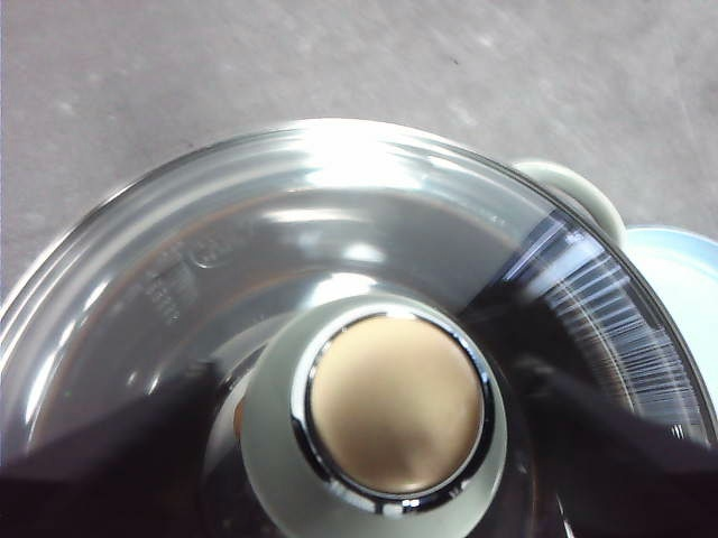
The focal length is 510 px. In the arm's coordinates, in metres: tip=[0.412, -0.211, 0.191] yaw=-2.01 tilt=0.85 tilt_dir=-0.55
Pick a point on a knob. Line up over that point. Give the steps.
Knob: pixel (393, 417)
Where the gripper would land: (367, 372)
Error right in the image ~ 0.004 m
Error up in the image ~ -0.016 m
Image right, in the arm's axes = (cos(yaw), sin(yaw)) = (cos(-2.01), sin(-2.01)) = (-0.425, -0.905)
Image up, in the arm's axes = (-sin(yaw), cos(yaw)) = (0.905, -0.425)
Move = error right * image right + error up * image up = 0.004 * (-0.425, -0.905) + (-0.016) * (0.905, -0.425) = (-0.016, 0.003) m
Goal = tip + move = (0.412, -0.211) + (-0.016, 0.003) = (0.396, -0.208) m
Length of the move = sqrt((-0.016)**2 + 0.003**2) = 0.016 m
Lined up to begin with (within 0.02 m)? 0.016 < 0.02, so yes
